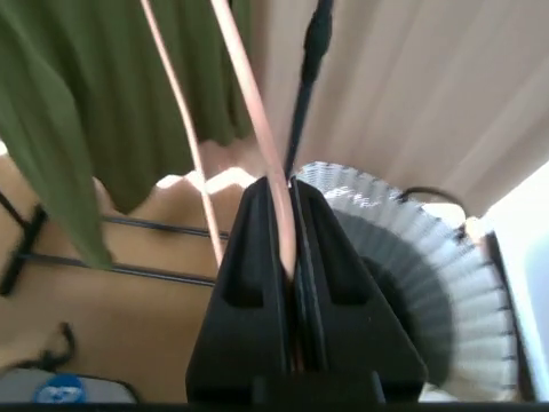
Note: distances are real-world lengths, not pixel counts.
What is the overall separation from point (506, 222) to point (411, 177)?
0.315 m

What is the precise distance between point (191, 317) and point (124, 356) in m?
0.196

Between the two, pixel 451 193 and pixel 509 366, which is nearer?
pixel 509 366

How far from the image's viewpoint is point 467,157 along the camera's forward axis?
110.3 cm

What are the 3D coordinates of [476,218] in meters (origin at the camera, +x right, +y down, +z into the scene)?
(0.679, 0.041, 1.281)

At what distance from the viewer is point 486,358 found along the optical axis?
683 mm

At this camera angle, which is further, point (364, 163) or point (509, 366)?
point (364, 163)

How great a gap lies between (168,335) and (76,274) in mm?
321

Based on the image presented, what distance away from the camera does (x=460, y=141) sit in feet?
3.479

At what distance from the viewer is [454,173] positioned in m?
1.172

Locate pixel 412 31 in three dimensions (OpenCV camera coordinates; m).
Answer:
(0.286, -0.361, 0.783)

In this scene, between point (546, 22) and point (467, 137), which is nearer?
point (546, 22)

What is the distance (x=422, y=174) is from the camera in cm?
119.6

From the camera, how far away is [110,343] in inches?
37.55

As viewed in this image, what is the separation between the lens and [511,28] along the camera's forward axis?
77.8 cm

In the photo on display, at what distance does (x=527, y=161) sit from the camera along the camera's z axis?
3.408ft

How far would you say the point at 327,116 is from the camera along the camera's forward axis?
3.281ft

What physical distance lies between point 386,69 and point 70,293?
39.34 inches

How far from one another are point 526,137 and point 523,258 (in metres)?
0.341

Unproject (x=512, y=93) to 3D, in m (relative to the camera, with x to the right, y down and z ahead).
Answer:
(0.568, -0.269, 0.911)

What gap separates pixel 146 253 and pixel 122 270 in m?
0.082
